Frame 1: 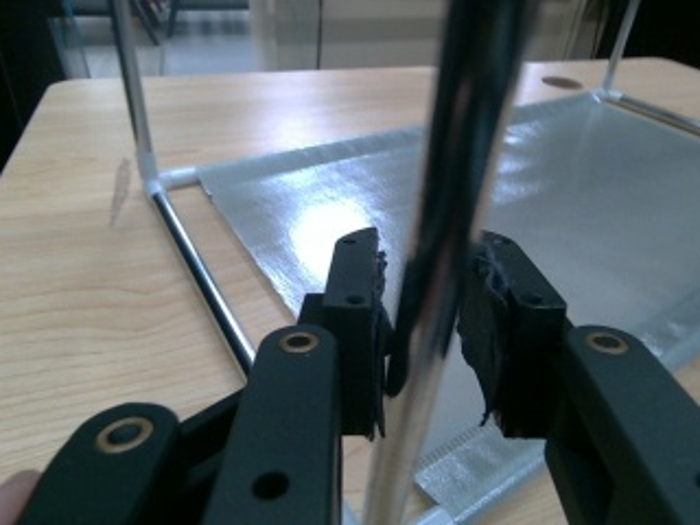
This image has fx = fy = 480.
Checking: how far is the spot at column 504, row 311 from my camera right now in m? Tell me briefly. The spot at column 504, row 311 sits about 0.079 metres away.
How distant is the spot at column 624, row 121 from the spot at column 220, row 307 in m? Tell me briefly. My estimate is 0.437 metres.
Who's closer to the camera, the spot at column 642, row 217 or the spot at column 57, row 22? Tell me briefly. That would be the spot at column 642, row 217.
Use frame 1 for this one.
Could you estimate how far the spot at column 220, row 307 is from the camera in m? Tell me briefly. Somewhere near 0.227 metres.
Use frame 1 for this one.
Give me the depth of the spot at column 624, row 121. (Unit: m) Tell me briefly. The spot at column 624, row 121 sits about 0.457 metres away.
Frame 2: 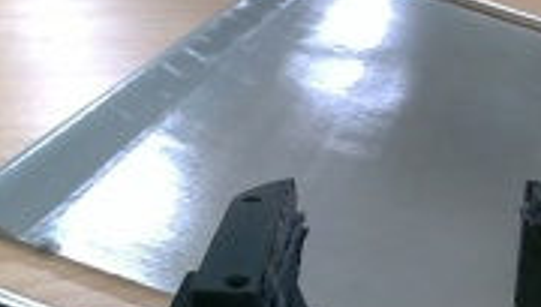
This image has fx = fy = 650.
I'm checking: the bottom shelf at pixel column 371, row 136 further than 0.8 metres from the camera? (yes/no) No
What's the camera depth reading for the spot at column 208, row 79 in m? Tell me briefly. It's about 0.354 metres away.
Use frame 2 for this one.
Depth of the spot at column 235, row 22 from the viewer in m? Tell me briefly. Close to 0.431 metres.
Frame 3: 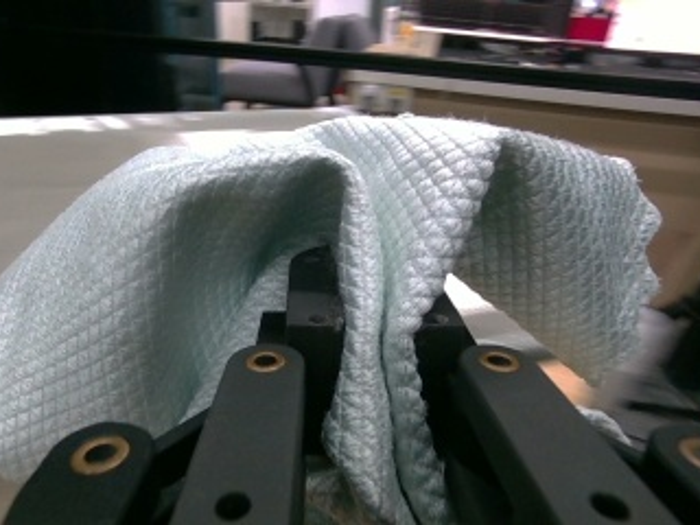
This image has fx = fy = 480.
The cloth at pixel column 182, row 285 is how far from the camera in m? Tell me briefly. Depth: 0.092 metres.
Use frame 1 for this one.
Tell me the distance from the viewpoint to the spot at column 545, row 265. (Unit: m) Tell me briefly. It's about 0.263 metres away.
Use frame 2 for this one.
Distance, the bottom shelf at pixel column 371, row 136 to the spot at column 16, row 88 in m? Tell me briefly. About 0.167 metres, straight-line.
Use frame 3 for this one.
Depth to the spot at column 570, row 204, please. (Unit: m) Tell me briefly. Estimated at 0.091 metres.
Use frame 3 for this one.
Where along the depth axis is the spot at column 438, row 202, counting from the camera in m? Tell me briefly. I'd estimate 0.085 metres.
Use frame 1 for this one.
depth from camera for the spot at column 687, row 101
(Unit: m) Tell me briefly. Close to 0.519 metres.
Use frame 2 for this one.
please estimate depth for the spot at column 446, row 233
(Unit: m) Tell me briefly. That's 0.273 metres.
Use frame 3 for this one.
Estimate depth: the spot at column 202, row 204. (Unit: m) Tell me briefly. It's about 0.088 metres away.
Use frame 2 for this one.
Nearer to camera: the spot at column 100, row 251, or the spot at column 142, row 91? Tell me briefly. Going with the spot at column 100, row 251.
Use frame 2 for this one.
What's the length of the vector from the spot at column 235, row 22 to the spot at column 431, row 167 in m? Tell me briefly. About 0.175 metres apart.
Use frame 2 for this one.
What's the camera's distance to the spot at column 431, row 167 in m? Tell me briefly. Depth: 0.319 metres.
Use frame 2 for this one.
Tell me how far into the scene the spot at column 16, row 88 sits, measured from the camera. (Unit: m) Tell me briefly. That's 0.312 metres.
